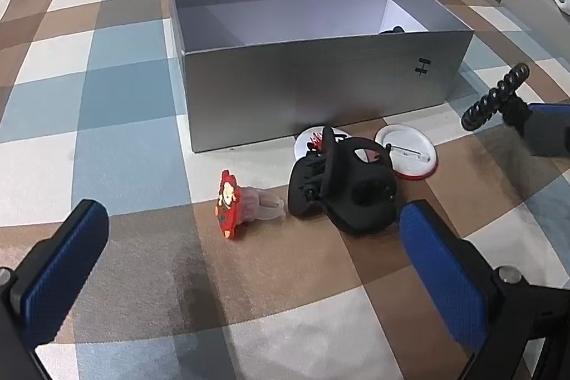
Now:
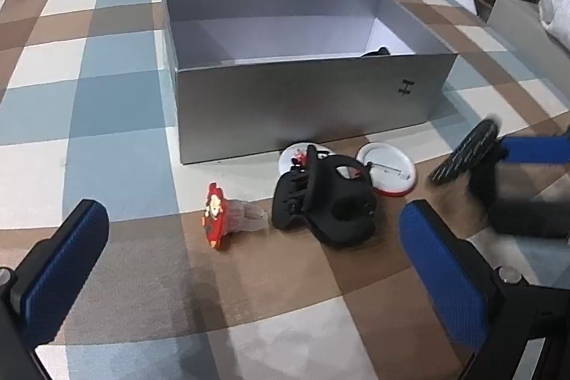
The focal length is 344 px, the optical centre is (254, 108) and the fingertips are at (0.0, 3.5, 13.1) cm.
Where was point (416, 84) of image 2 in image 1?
[432, 63]
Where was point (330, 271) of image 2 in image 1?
[350, 260]
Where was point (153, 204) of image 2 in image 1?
[164, 195]
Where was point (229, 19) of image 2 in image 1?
[237, 3]
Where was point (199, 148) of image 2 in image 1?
[211, 135]
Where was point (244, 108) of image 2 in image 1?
[257, 92]
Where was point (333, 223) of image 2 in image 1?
[353, 209]
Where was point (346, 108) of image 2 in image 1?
[362, 90]
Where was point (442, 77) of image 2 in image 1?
[459, 56]
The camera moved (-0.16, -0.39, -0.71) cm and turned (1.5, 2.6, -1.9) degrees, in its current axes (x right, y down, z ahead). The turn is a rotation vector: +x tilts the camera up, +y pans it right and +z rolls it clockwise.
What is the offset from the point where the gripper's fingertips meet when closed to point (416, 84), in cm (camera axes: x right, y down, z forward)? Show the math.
In image 1: (432, 63)
Lens distortion: too large to triangulate
Depth by eye: about 20.5 cm
Right of the camera: about 10.5 cm
Down from the camera: about -1.5 cm
From the fingertips = (right, down, depth) - fingertips = (10.5, -1.5, 20.5) - (0.0, 3.5, 13.1) = (10.5, -5.0, 7.4) cm
Would the fingertips close on that exact spot? no
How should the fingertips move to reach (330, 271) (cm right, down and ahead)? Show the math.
In image 1: (350, 260)
Lens distortion: too large to triangulate
Depth by eye: about 15.0 cm
Right of the camera: about 3.7 cm
Down from the camera: about 7.9 cm
From the fingertips = (right, down, depth) - fingertips = (3.7, 7.9, 15.0) - (0.0, 3.5, 13.1) = (3.7, 4.4, 1.9) cm
Would the fingertips close on that exact spot? no
